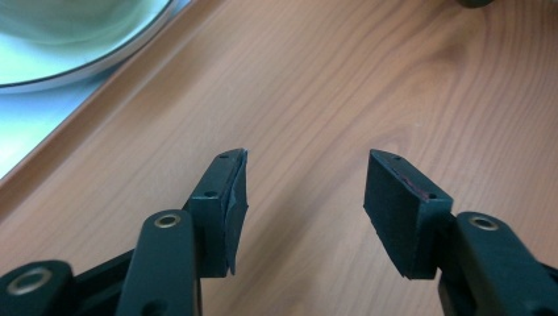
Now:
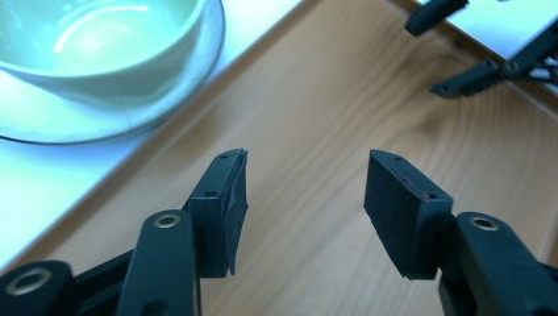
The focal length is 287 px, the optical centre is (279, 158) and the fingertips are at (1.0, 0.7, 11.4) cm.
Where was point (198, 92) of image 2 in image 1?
[165, 25]
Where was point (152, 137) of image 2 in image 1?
[111, 80]
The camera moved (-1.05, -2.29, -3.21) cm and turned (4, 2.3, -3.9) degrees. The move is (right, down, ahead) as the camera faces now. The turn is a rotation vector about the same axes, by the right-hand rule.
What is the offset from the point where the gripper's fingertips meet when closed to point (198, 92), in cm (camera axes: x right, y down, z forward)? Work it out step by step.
Match in image 1: (165, 25)
Lens distortion: small
Without the rotation = (165, 25) rotated by (-4, -2.3, 3.9) degrees = (164, 39)
Shift in y = 39 - 92 = -53 px
Pixels from centre = 39 - 158 = -119 px
Depth = (focal length * move down - pixels from centre * move ahead) / shift = (287 * (-2.29) - (-119) * (-3.21)) / (-53) = (-657.23 - 381.99) / (-53) = -1039.22 / (-53) = 19.6 cm
Right of the camera = (x - centre x) * depth / focal length = (198 - 279) * 19.6 / 287 = -5.5 cm
Down from the camera = (y - centre y) * depth / focal length = (92 - 158) * 19.6 / 287 = -4.5 cm
Offset = (right, down, depth) - fingertips = (-5.5, -4.5, 19.6) - (1.0, 0.7, 11.4) = (-6.5, -5.2, 8.2) cm
If I closed now, would that point be between the fingertips? no
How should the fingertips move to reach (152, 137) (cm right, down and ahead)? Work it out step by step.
Match in image 1: (111, 80)
Lens distortion: small
Without the rotation = (111, 80) rotated by (-4, -2.3, 3.9) degrees = (103, 88)
Shift in x = 103 - 152 = -49 px
Pixels from centre = 103 - 279 = -176 px
Depth = (focal length * move right - pixels from centre * move ahead) / shift = (287 * (-1.05) - (-176) * (-3.21)) / (-49) = (-301.35 - 564.96) / (-49) = -866.31 / (-49) = 17.7 cm
Right of the camera = (x - centre x) * depth / focal length = (152 - 279) * 17.7 / 287 = -7.8 cm
Down from the camera = (y - centre y) * depth / focal length = (137 - 158) * 17.7 / 287 = -1.3 cm
Offset = (right, down, depth) - fingertips = (-7.8, -1.3, 17.7) - (1.0, 0.7, 11.4) = (-8.8, -2.0, 6.3) cm
If I closed now, would that point be between the fingertips? no
